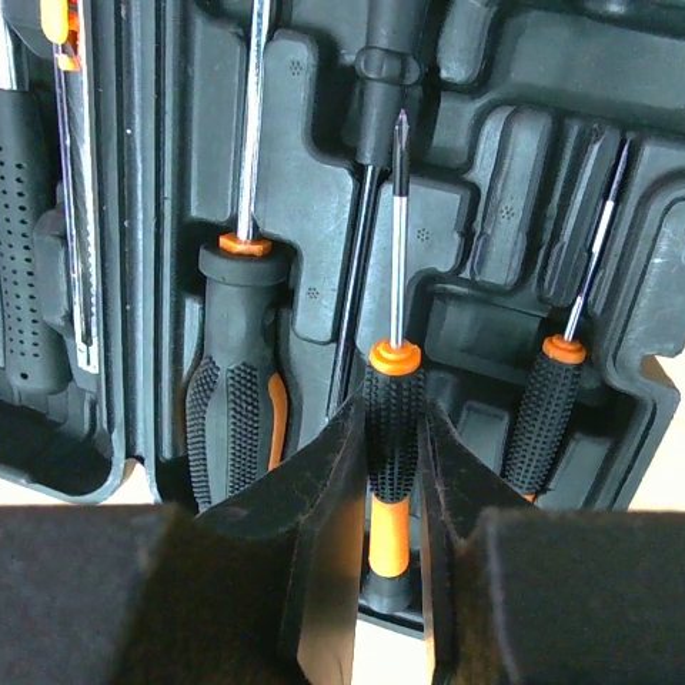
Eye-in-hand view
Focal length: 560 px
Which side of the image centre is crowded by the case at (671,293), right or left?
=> right
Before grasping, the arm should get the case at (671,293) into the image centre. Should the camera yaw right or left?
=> right
